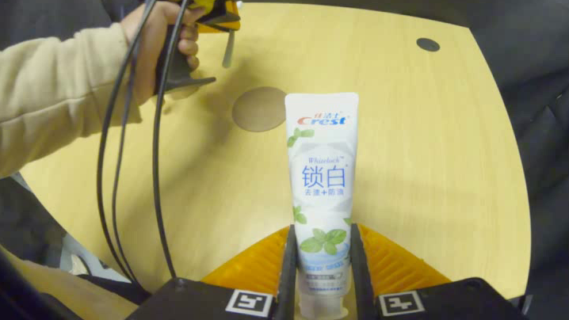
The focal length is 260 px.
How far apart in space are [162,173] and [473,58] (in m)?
0.638

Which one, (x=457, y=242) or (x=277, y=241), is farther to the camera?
(x=457, y=242)

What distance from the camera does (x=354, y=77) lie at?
399 millimetres

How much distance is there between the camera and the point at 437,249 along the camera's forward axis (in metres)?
0.253

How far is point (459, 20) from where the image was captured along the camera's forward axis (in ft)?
1.311

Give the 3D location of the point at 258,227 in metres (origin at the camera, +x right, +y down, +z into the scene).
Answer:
(-0.034, 0.096, 0.308)

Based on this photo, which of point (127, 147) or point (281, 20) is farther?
point (281, 20)

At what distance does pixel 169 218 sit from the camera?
330 millimetres

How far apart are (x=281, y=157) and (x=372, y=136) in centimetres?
13.2

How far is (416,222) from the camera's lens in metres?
0.275

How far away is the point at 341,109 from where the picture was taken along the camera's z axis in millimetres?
110

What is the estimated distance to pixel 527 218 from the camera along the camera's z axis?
0.232 metres

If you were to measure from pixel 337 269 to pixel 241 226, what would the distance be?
0.657ft

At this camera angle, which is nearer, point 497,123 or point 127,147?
point 497,123

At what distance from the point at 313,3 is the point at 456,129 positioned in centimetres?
49.3

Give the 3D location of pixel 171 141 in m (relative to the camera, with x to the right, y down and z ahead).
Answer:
(-0.189, -0.027, 0.393)

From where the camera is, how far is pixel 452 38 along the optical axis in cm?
41.5

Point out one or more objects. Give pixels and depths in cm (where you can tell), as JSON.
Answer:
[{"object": "beige sleeve", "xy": [34, 95]}, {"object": "toothpaste", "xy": [322, 174], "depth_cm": 11.9}]
